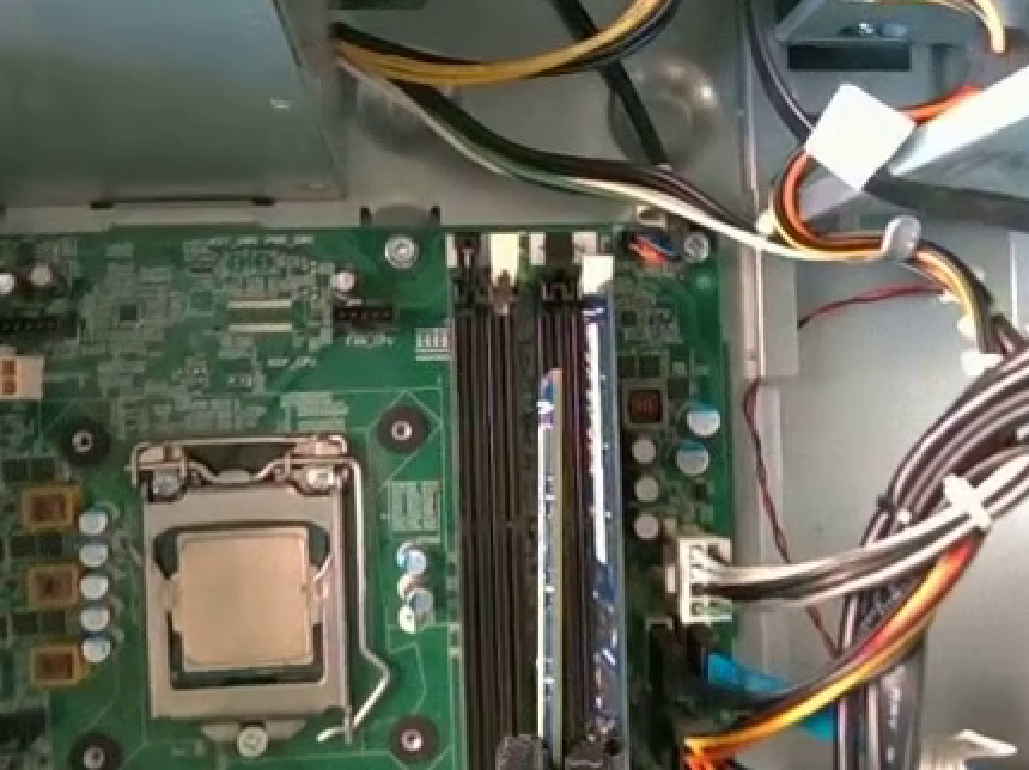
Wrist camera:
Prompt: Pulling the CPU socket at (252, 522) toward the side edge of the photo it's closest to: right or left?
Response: left

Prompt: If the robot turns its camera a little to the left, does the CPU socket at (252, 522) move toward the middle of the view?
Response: yes

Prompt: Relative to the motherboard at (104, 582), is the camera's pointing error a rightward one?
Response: yes

